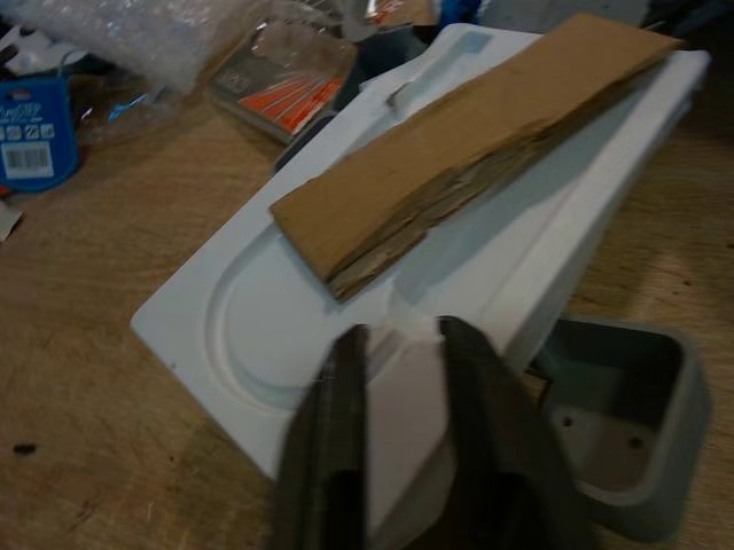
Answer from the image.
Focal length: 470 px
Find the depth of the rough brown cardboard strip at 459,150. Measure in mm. Approximately 151 millimeters.
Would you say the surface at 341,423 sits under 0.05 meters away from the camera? No.
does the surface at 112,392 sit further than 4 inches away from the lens Yes.
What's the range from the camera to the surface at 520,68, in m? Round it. Approximately 0.17 meters.
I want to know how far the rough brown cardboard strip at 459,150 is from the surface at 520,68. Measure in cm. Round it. Approximately 4 centimeters.
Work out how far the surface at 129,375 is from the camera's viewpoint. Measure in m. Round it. Approximately 0.23 meters.
